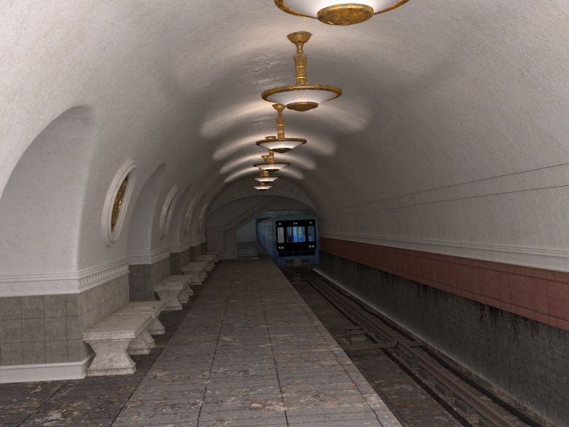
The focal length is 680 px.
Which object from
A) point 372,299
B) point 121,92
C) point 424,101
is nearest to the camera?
point 121,92

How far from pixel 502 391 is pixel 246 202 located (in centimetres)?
2407

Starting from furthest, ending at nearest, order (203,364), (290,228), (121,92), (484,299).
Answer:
(290,228), (484,299), (203,364), (121,92)

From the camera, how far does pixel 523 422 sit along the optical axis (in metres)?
8.71

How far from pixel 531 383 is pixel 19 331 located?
21.5ft

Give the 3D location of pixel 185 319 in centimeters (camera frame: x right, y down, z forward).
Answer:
(-181, 194, 1239)

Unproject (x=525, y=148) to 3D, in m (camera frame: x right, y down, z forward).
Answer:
(2.86, -0.77, 8.03)

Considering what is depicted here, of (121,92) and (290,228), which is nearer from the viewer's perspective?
(121,92)

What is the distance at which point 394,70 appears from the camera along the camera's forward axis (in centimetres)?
931

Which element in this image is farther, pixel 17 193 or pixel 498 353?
pixel 498 353

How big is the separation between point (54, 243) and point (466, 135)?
223 inches

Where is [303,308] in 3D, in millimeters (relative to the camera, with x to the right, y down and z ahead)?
(368, 1854, 13311)

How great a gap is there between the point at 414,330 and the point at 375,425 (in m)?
10.2

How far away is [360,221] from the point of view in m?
21.2

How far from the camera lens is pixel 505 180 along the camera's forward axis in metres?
9.02

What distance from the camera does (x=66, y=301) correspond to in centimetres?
776

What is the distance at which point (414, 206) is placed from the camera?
1419 cm

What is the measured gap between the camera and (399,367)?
12.7 metres

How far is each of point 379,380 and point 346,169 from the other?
822 centimetres

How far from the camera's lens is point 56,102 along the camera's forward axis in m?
5.55

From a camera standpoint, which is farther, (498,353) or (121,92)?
(498,353)

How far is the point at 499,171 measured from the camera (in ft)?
29.9

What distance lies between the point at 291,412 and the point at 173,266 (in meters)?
14.1
